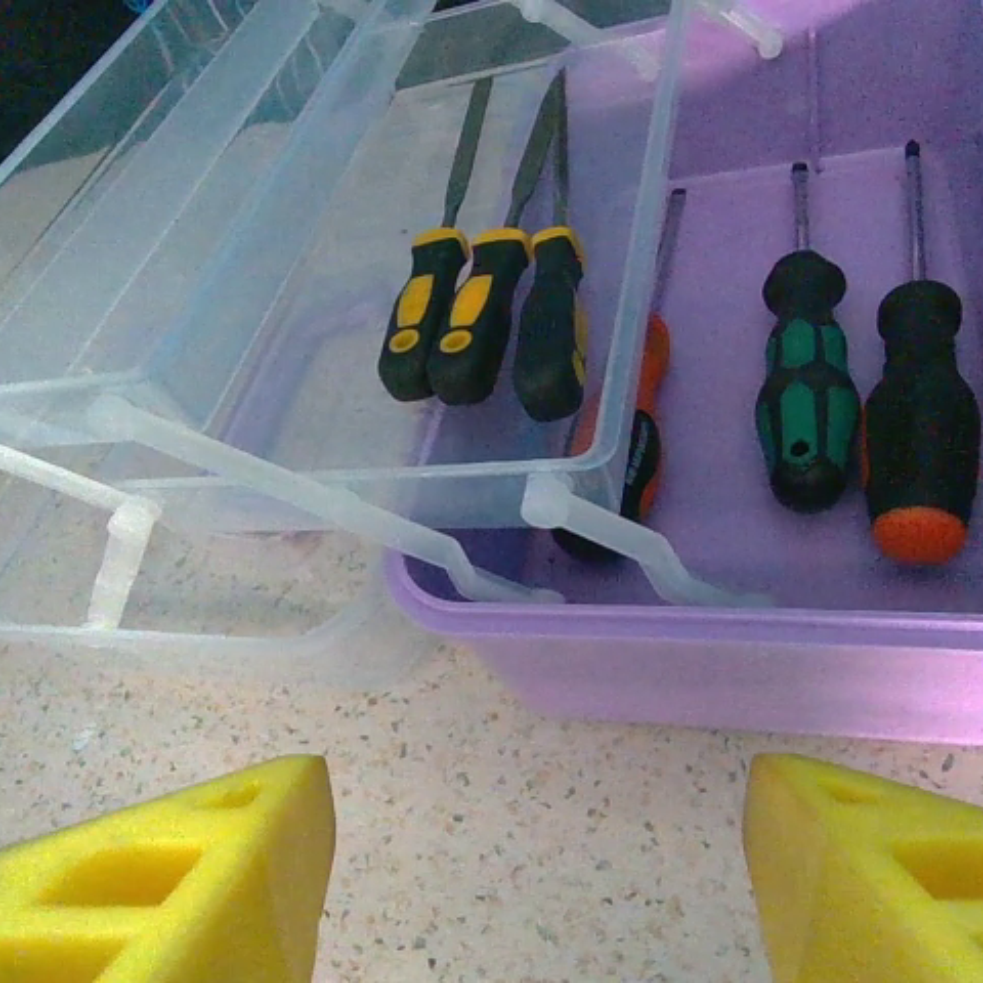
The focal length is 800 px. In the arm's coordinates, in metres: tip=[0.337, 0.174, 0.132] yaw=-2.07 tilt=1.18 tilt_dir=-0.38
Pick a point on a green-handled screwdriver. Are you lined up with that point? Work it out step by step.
Green-handled screwdriver: pixel (805, 410)
Where the gripper would land if lowered vertically: (684, 978)
Gap right in the image ≈ 0.057 m
Gap up in the image ≈ 0.134 m
Image right, in the arm's axes = (cos(yaw), sin(yaw)) = (cos(-2.07), sin(-2.07)) = (-0.479, -0.878)
Image up, in the arm's axes = (-sin(yaw), cos(yaw)) = (0.878, -0.479)
Move = gap right · image right + gap up · image up = 0.057 · (-0.479, -0.878) + 0.134 · (0.878, -0.479) = (0.090, -0.114) m
New position = tip + move = (0.337, 0.174) + (0.090, -0.114) = (0.427, 0.060) m
Length of the move = √(0.090² + (-0.114)²) = 0.145 m
Lined up (within 0.02 m)? 0.145 ≥ 0.02, so no
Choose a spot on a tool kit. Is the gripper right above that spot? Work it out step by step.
Tool kit: pixel (302, 326)
Where the gripper would land if lowered vertically: (684, 978)
Gap right in the image ≈ -0.144 m
Gap up in the image ≈ 0.273 m
Image right, in the arm's axes = (cos(yaw), sin(yaw)) = (cos(-2.07), sin(-2.07)) = (-0.479, -0.878)
Image up, in the arm's axes = (-sin(yaw), cos(yaw)) = (0.878, -0.479)
Move = gap right · image right + gap up · image up = -0.144 · (-0.479, -0.878) + 0.273 · (0.878, -0.479) = (0.309, -0.004) m
New position = tip + move = (0.337, 0.174) + (0.309, -0.004) = (0.646, 0.170) m
Length of the move = √(0.309² + (-0.004)²) = 0.309 m
Lined up (within 0.02 m)? 0.309 ≥ 0.02, so no
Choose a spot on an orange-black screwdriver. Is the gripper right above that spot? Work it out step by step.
Orange-black screwdriver: pixel (920, 414)
Where the gripper would land if lowered vertically: (684, 978)
Gap right in the image ≈ 0.084 m
Gap up in the image ≈ 0.123 m
Image right, in the arm's axes = (cos(yaw), sin(yaw)) = (cos(-2.07), sin(-2.07)) = (-0.479, -0.878)
Image up, in the arm's axes = (-sin(yaw), cos(yaw)) = (0.878, -0.479)
Move = gap right · image right + gap up · image up = 0.084 · (-0.479, -0.878) + 0.123 · (0.878, -0.479) = (0.068, -0.133) m
New position = tip + move = (0.337, 0.174) + (0.068, -0.133) = (0.405, 0.041) m
Length of the move = √(0.068² + (-0.133)²) = 0.149 m
Lined up (within 0.02 m)? 0.149 ≥ 0.02, so no
